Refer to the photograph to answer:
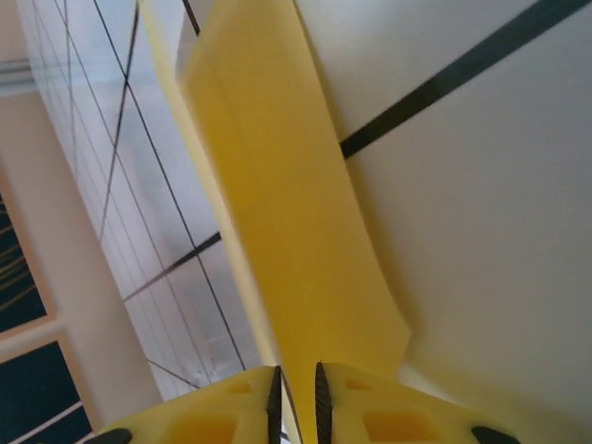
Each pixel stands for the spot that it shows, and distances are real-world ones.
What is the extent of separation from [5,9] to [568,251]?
73.4 centimetres

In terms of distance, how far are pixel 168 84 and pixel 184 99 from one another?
16mm

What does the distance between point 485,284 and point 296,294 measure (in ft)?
0.228

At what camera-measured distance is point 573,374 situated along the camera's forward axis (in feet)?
0.216

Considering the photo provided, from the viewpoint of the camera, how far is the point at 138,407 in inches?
25.83

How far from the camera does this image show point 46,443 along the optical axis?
60.6cm

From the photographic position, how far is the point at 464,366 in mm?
85

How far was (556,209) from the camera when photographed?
6.0cm

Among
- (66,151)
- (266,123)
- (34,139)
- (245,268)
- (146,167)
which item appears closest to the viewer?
(266,123)

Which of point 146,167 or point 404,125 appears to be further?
point 146,167

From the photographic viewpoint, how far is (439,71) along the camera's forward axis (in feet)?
0.226

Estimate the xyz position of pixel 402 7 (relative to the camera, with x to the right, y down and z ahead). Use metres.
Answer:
(0.018, -0.036, 0.071)

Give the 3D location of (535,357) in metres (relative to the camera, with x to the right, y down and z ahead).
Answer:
(0.041, 0.023, 0.071)

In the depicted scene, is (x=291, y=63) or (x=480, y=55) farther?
(x=291, y=63)

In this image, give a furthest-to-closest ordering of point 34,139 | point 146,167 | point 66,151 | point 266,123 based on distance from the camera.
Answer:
1. point 34,139
2. point 66,151
3. point 146,167
4. point 266,123

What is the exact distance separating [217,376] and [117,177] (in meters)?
0.182

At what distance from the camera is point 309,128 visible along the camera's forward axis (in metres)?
0.101

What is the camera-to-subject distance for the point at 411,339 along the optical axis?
0.096m

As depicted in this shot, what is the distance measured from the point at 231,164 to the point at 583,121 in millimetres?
110

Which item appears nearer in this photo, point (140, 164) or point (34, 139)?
point (140, 164)

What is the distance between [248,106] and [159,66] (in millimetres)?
74

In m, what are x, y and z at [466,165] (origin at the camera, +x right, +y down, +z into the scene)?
(0.029, -0.010, 0.070)

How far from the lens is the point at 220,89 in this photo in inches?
5.30
